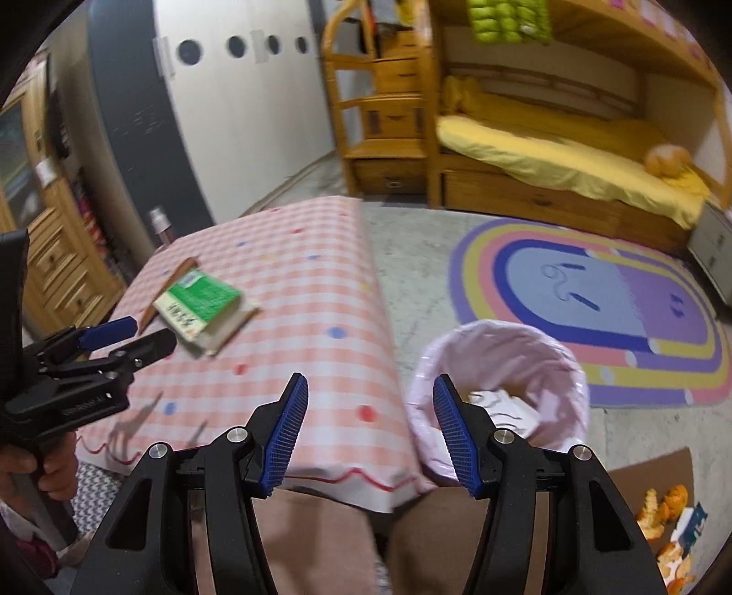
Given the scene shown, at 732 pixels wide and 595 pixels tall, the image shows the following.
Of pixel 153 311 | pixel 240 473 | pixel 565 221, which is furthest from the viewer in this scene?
pixel 565 221

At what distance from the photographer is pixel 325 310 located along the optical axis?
283 mm

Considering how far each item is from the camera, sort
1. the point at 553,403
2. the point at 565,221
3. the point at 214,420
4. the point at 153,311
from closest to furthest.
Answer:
the point at 214,420 < the point at 153,311 < the point at 553,403 < the point at 565,221

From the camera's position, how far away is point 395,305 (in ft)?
2.869

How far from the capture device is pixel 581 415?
0.936ft

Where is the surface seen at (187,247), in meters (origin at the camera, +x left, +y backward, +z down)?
(0.359, -0.461, -0.124)

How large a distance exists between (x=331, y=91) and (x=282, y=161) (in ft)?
2.639

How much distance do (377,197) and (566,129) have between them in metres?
1.521

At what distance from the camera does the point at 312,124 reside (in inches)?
74.05

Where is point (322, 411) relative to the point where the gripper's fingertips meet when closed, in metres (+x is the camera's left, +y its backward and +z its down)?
(0.037, -0.075, 0.040)

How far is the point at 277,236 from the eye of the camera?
411 mm

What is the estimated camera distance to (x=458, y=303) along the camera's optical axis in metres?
0.842

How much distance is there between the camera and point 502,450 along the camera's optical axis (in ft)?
0.218

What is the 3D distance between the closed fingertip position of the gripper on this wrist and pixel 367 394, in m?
0.102

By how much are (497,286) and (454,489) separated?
75.8 centimetres

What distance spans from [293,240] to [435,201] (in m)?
1.069

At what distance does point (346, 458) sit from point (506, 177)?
50.19 inches

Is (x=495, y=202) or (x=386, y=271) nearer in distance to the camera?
(x=386, y=271)

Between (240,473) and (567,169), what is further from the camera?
(567,169)

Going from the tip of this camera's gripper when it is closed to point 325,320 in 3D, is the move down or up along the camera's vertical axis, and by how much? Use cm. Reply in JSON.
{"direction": "up", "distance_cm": 2.8}

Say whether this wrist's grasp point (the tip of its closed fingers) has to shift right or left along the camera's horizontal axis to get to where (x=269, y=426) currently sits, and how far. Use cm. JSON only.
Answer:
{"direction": "left", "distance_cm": 3.3}

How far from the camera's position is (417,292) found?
90.1 cm

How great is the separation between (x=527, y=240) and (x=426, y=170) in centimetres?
60.3

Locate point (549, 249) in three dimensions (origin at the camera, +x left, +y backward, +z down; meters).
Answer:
(-0.742, -0.978, -0.256)

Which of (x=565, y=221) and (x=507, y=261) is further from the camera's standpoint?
(x=565, y=221)

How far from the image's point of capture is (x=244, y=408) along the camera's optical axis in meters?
0.208

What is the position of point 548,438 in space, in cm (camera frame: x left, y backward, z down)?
(-28.2, -34.7, 20.0)
